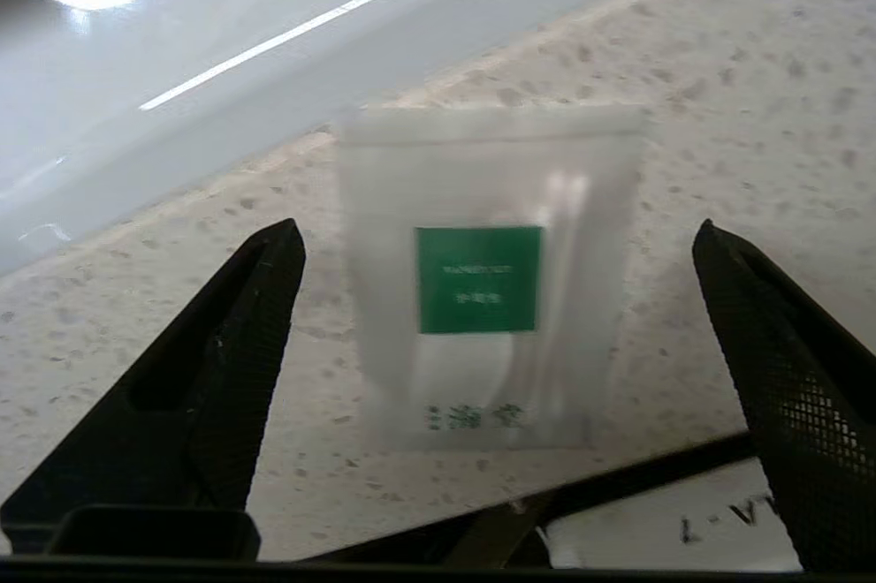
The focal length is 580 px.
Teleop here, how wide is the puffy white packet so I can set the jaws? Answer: I'd put it at 68 mm.
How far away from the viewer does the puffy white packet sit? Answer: Somewhere near 132 mm.
